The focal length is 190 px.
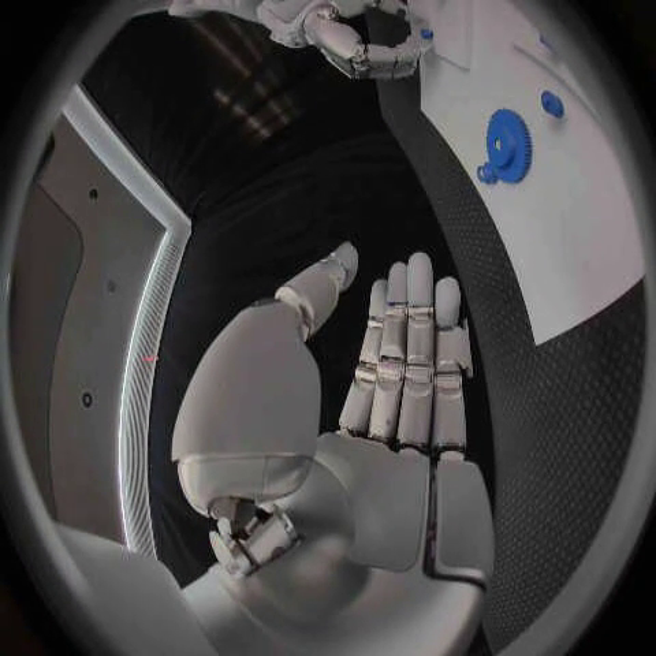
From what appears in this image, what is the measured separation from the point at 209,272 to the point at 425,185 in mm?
1269

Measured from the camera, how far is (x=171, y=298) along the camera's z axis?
1.231 metres

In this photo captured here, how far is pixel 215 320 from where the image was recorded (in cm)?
91.9

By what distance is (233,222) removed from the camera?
113.2cm

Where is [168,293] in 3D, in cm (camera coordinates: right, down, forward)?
(-139.8, -24.3, 121.5)

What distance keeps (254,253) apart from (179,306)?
795 millimetres

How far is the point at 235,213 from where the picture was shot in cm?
115.1

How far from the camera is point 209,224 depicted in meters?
1.280

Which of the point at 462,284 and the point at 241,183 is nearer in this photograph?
the point at 462,284

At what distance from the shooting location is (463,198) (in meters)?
0.218

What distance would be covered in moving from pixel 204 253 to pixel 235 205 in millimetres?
381

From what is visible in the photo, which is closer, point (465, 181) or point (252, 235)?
point (465, 181)

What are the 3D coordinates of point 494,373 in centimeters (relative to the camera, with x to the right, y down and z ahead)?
(25.3, 5.7, 21.4)

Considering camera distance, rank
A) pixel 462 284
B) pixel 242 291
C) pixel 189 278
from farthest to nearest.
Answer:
pixel 189 278 > pixel 242 291 > pixel 462 284

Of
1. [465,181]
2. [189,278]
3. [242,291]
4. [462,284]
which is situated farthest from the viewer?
[189,278]

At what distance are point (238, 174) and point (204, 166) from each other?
29.1cm

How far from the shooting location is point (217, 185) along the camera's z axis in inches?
46.78

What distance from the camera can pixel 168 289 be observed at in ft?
3.996

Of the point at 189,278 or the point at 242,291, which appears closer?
the point at 242,291

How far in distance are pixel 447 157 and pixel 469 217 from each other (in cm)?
9.6

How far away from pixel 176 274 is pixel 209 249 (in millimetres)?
495

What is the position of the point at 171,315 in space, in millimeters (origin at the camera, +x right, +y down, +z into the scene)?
(-1296, -86, 1167)

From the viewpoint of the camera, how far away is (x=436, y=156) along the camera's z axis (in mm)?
258
